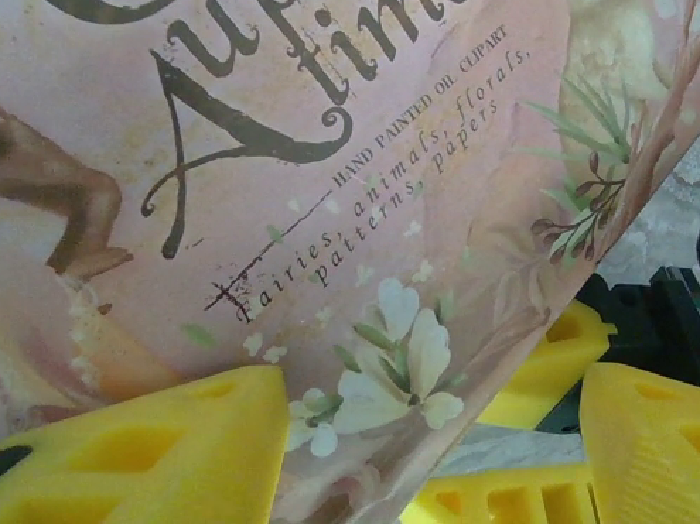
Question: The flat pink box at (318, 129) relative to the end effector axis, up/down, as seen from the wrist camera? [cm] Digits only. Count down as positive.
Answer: -4.0

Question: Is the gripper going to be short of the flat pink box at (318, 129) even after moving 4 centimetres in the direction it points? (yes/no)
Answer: No.

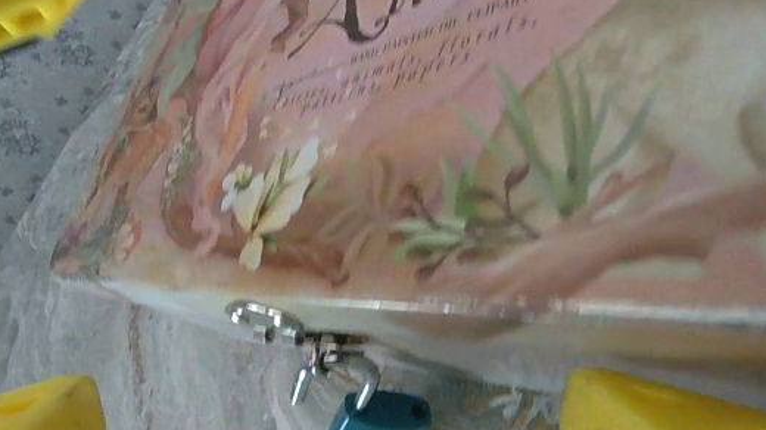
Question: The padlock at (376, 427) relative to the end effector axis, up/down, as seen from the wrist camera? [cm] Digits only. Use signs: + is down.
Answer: 5.4

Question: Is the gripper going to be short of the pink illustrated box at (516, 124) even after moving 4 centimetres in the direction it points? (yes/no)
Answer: No.

